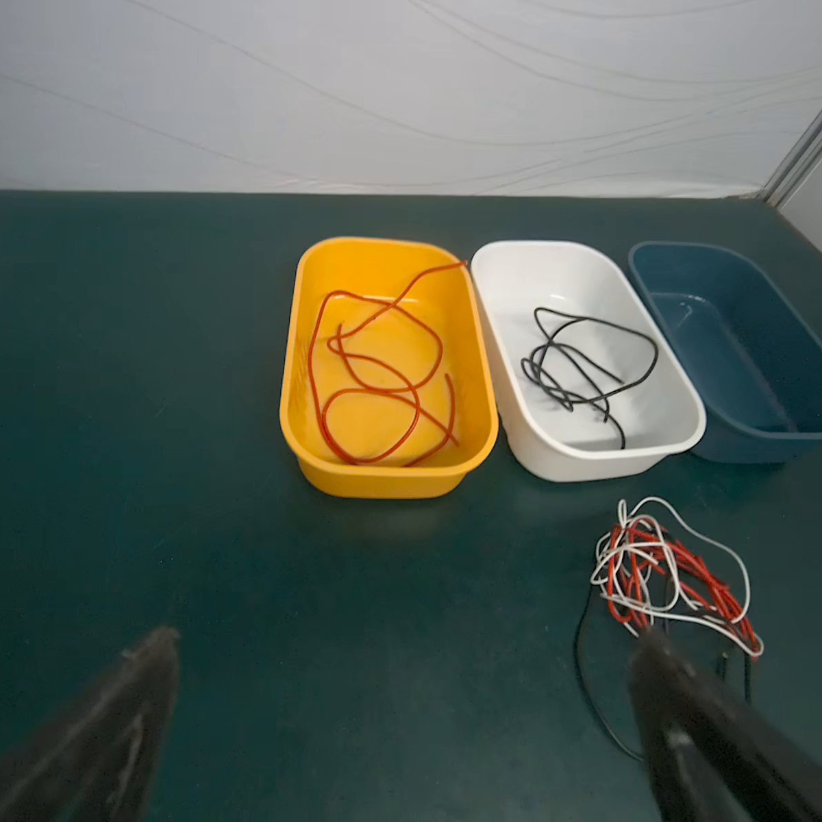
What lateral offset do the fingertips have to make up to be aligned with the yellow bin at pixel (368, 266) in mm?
left by 25

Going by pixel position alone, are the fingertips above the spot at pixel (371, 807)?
yes

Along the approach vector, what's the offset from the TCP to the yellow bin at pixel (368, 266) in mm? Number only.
416

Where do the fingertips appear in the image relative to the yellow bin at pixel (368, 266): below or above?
below

